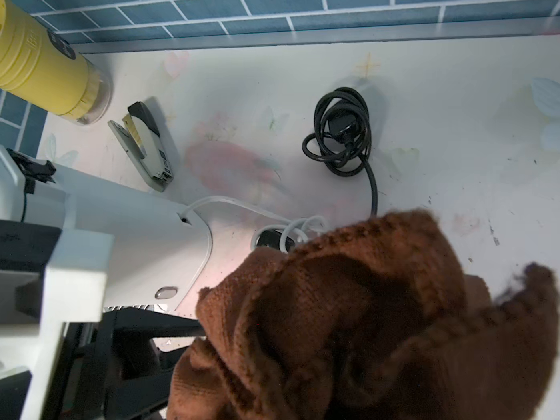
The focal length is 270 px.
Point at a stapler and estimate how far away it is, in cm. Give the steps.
Pixel: (139, 136)
Edge pixels: (126, 114), (169, 182)
Size in the image = √((169 − 126)² + (182 − 114)²) = 80 px
Physical size ≈ 14.2 cm
Distance from the camera = focal length × physical size ÷ size in the image = 270 × 14.2 ÷ 80 = 47.9 cm
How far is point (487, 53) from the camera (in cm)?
33.5
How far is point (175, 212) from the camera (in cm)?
36.6
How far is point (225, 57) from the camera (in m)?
0.45
